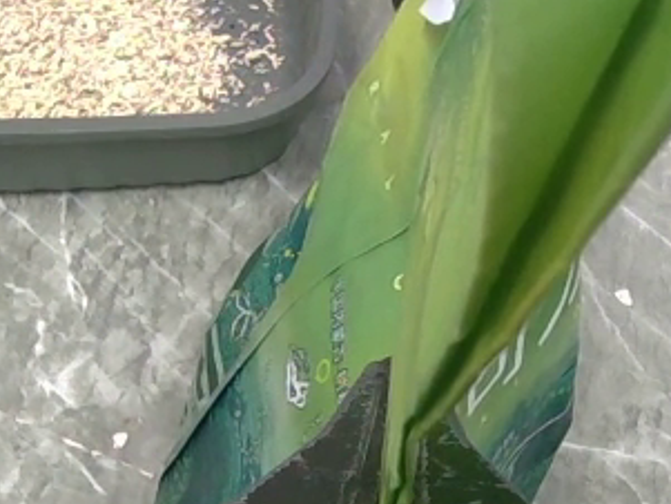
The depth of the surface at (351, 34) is 52 cm.
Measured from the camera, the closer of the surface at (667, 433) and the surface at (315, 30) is the surface at (667, 433).
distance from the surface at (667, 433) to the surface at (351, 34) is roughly 29 cm
